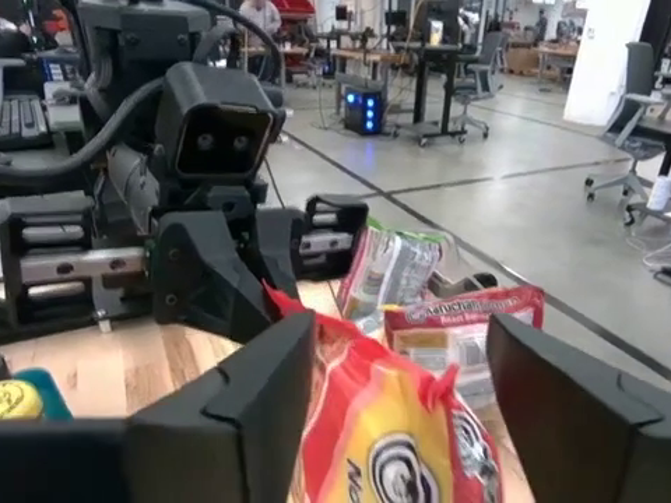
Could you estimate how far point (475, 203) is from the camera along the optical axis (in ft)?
11.950

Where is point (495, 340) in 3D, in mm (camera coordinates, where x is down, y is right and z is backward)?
(20, 36, -99)

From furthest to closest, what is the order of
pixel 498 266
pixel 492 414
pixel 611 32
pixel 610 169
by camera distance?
pixel 611 32 → pixel 610 169 → pixel 498 266 → pixel 492 414

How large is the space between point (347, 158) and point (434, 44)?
176.8 centimetres

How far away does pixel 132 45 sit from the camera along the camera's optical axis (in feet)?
0.800

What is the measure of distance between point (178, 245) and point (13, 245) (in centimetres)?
6.2

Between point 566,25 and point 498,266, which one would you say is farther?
point 566,25

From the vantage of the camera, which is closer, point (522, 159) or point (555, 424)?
point (555, 424)

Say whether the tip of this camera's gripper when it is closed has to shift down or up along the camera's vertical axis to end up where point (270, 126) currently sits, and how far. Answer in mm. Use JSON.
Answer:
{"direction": "up", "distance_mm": 83}

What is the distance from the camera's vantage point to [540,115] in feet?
20.588

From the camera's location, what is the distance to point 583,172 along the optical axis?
440.7cm

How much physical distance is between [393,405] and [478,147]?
17.774 ft

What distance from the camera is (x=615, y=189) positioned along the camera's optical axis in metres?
3.968

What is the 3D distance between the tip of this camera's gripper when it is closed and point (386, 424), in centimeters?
2.3

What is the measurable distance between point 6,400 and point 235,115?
250 millimetres

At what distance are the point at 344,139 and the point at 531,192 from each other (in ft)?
7.504

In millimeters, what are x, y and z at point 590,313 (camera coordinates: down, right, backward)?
(316, 1297, -2229)

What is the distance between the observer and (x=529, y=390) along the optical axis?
0.271 ft

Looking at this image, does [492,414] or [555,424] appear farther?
[492,414]

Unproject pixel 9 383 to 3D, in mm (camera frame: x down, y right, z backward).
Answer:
(91, -223, -321)

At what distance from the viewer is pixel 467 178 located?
4172 mm

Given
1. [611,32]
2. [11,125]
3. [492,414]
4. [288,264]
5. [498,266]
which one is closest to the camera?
[288,264]

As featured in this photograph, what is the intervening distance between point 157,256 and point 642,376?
7.131ft

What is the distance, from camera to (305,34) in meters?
5.764

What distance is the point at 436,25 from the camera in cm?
502.9

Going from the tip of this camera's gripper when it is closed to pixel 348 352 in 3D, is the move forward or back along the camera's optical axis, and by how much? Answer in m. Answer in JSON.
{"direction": "forward", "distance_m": 0.022}

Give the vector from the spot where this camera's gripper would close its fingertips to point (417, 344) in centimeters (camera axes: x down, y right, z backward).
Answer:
(5.5, 4.8, -24.9)
